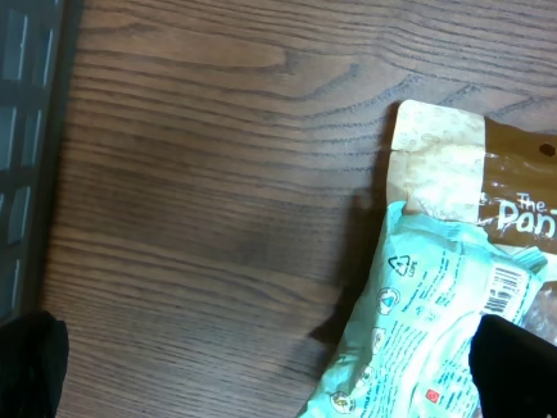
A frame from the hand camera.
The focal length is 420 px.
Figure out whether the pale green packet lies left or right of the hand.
Right

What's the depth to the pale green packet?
Approximately 18.0 cm

